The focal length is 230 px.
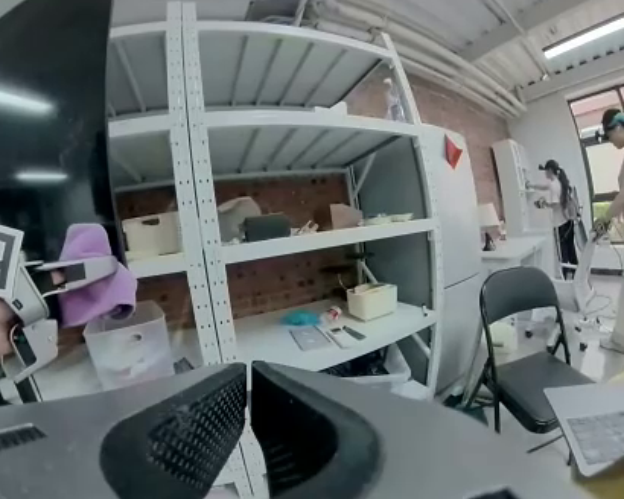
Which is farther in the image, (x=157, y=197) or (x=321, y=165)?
(x=321, y=165)

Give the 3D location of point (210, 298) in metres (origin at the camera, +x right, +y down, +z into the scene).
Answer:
(-0.289, 0.148, 0.609)

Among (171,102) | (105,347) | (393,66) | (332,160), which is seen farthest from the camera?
(332,160)

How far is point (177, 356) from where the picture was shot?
824mm

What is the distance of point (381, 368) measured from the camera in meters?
1.044

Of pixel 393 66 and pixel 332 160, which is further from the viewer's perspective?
pixel 332 160

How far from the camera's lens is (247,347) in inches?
34.26

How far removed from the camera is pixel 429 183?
1045 millimetres

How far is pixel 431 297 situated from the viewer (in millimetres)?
1211

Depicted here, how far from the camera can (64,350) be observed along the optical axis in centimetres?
69.8

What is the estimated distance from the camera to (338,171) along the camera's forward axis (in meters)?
1.553

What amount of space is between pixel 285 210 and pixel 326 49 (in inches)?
36.46

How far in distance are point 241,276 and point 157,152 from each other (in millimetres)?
847

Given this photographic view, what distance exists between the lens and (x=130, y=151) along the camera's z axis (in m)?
0.601

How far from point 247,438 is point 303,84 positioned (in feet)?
5.621

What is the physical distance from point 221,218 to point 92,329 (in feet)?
2.371

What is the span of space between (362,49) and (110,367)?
5.328 ft

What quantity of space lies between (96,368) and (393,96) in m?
1.617

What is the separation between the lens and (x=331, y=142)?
3.487ft

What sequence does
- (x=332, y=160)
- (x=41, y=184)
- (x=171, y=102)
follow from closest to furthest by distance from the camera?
(x=41, y=184), (x=171, y=102), (x=332, y=160)

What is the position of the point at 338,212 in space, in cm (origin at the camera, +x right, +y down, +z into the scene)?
(12.5, -17.1, 106.9)

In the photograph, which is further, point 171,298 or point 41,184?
point 171,298

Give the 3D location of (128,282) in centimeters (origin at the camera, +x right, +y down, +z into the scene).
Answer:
(-23.1, 4.4, 22.8)
